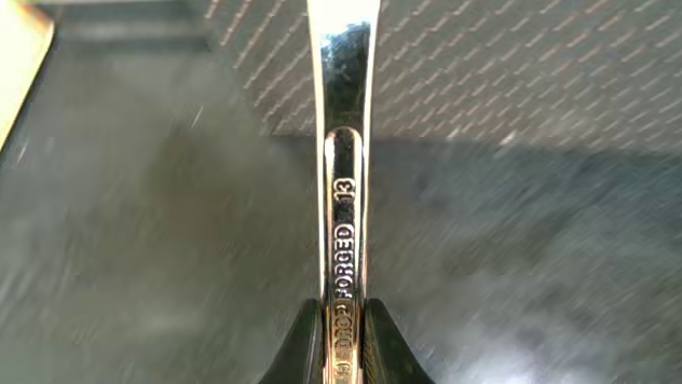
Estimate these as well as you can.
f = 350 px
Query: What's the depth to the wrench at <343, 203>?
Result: 84 mm
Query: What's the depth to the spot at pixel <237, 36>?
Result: 282 mm
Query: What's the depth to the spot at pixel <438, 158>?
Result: 353 mm
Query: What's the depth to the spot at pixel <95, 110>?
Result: 447 mm
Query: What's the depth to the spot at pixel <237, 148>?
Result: 394 mm
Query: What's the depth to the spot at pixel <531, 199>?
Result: 325 mm
